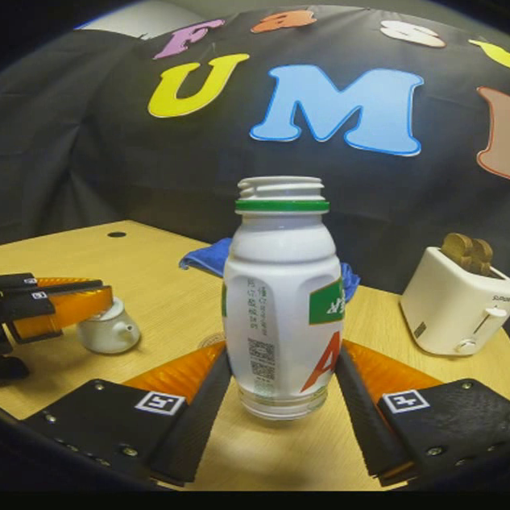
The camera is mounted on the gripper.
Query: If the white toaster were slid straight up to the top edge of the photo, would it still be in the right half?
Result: Yes
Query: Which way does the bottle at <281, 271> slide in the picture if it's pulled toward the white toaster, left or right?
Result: Right
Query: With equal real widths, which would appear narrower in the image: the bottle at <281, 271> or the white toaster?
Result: The white toaster
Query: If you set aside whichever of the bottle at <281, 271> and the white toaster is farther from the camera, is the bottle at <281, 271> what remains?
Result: Yes
